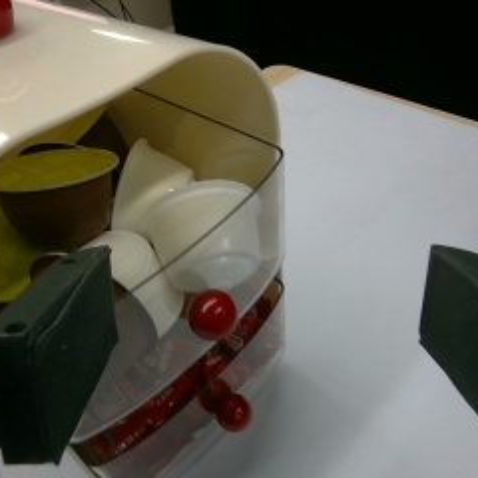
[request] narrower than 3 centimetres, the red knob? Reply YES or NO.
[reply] YES
